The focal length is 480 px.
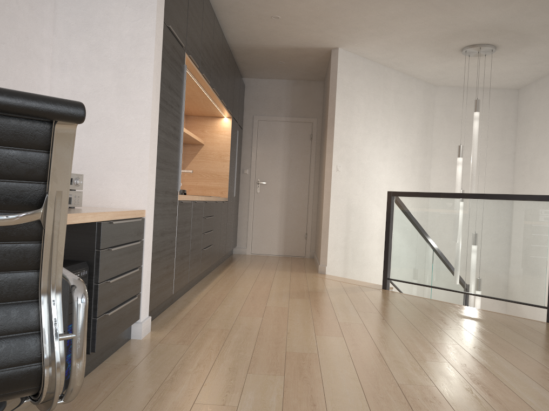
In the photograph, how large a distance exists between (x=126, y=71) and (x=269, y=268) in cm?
365

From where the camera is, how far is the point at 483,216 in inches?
164

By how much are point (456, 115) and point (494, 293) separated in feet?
12.6

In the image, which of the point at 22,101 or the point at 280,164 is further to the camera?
the point at 280,164

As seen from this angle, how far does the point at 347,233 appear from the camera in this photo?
19.5 ft

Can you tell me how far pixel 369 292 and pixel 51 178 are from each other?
4123 millimetres

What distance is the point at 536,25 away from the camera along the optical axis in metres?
4.71

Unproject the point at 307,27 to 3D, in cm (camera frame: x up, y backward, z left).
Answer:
(189, -507, -35)

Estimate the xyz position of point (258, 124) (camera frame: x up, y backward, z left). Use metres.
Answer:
(1.25, -7.35, 0.25)

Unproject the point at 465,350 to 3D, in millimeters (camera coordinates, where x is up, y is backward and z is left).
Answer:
(-875, -2880, -1148)

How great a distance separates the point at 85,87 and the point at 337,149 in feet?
11.5

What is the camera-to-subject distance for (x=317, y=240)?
6701 millimetres

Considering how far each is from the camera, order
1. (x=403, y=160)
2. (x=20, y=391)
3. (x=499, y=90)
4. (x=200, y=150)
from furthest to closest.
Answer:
(x=499, y=90), (x=403, y=160), (x=200, y=150), (x=20, y=391)

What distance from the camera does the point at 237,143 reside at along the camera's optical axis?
265 inches

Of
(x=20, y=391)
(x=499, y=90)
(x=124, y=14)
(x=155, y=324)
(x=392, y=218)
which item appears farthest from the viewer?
(x=499, y=90)

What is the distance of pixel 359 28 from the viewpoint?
5039mm

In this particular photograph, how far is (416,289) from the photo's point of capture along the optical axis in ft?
17.3

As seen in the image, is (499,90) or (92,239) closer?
(92,239)

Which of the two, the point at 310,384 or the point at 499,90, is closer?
the point at 310,384

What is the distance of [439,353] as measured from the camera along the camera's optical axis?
2798 millimetres

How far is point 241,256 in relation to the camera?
23.1ft

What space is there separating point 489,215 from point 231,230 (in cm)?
351

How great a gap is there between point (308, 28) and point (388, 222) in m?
2.22
